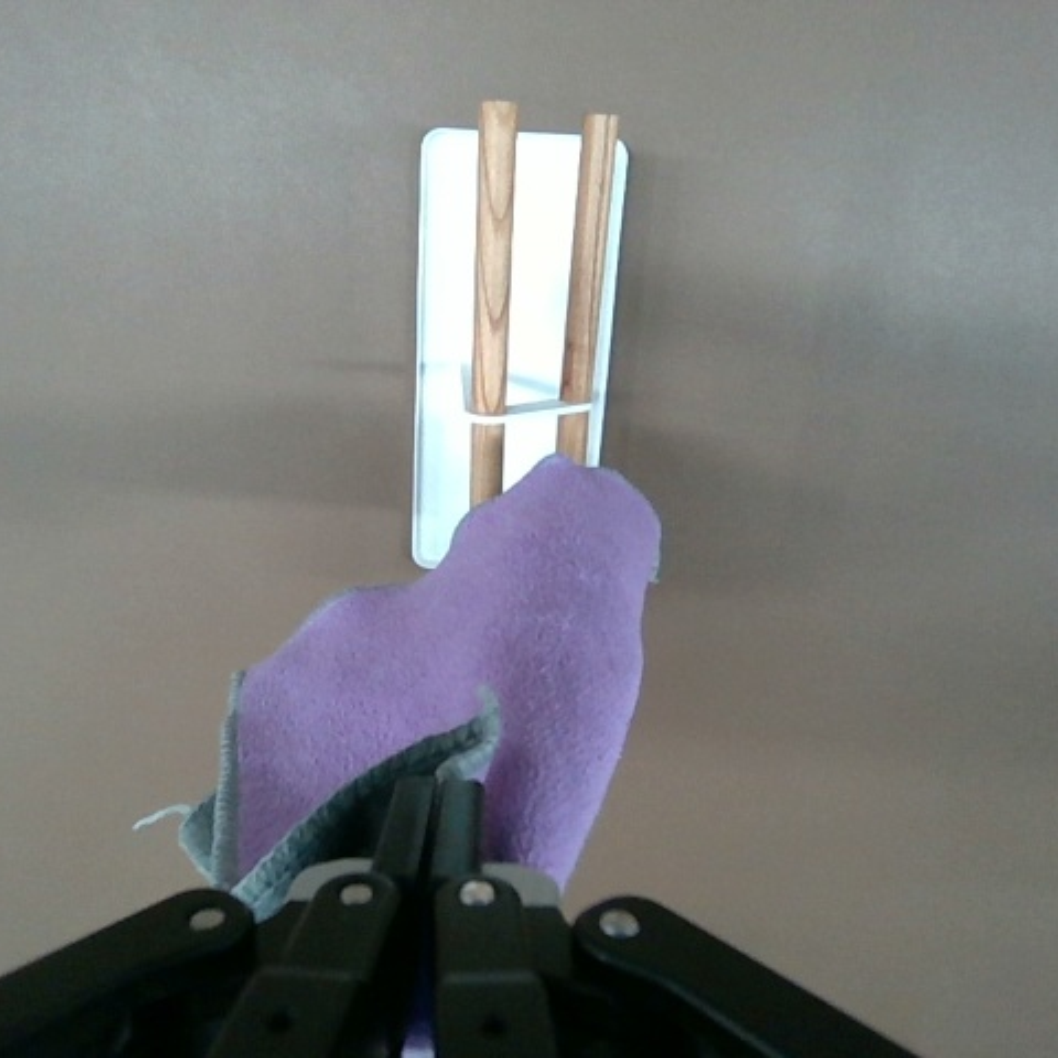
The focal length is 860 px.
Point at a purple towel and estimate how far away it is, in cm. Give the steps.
Pixel: (525, 618)
Endpoints: (290, 641), (615, 759)
Span in the image = √((615 - 290)² + (759 - 641)²) = 346 px
Physical span ≈ 7.7 cm
Depth = focal length · physical span / span in the image = 860 · 7.7 / 346 = 19.1 cm
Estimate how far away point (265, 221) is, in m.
0.450
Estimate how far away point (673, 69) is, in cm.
43.0
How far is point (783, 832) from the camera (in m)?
0.598
